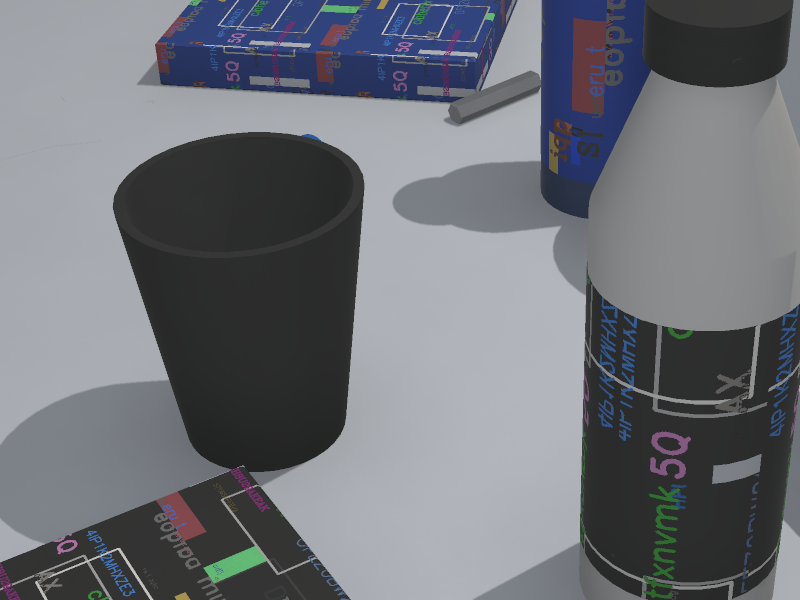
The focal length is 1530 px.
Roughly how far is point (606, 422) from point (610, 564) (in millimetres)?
43

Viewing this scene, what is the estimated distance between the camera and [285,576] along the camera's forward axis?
37.4cm

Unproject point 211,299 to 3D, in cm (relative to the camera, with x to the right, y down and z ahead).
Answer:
(-5.0, 0.0, 40.5)

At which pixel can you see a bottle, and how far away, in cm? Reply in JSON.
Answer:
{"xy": [694, 315], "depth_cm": 32.8}

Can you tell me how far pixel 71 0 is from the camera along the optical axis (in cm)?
75.5

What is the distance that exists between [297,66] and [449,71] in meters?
0.066

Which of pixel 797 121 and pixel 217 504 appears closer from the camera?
pixel 217 504

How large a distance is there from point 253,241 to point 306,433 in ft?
0.206

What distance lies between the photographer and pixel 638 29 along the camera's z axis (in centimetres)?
51.8

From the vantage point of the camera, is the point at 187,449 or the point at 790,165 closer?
the point at 790,165

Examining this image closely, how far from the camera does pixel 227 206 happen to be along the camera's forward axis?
0.459 metres

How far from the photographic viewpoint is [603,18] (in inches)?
20.26

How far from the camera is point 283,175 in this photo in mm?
454

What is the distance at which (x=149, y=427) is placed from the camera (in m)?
0.469

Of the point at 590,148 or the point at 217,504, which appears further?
the point at 590,148

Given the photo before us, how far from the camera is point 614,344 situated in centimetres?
34.5

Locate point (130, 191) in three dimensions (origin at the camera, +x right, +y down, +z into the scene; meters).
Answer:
(-0.076, -0.031, 0.430)

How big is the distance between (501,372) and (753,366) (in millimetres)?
154
